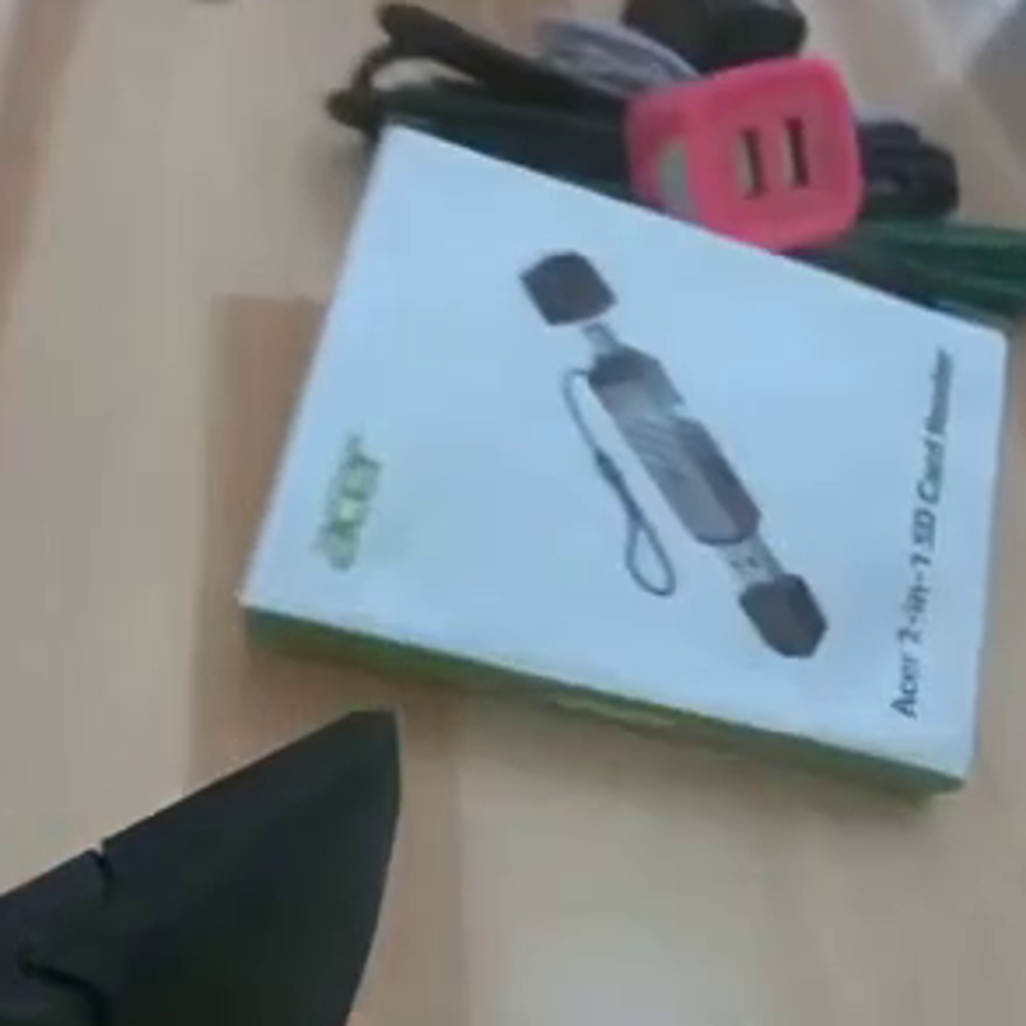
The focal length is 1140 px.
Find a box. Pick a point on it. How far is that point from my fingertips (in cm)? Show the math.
Where the fingertips would meet: pixel (749, 752), depth ≈ 10.9 cm
Box: pixel (642, 463), depth ≈ 18.2 cm
Forward = object depth − fingertip depth = 18.2 − 10.9 = 7.3 cm
Right of the fingertips ≈ -1.0 cm
Down from the fingertips ≈ -3.4 cm
Distance = √(forward² + right² + down²) = √(7.3² + (-1.0)² + (-3.4)²) = 8.1 cm
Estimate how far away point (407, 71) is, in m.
0.25
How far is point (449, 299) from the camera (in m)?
0.18
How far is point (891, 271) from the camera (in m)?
0.26
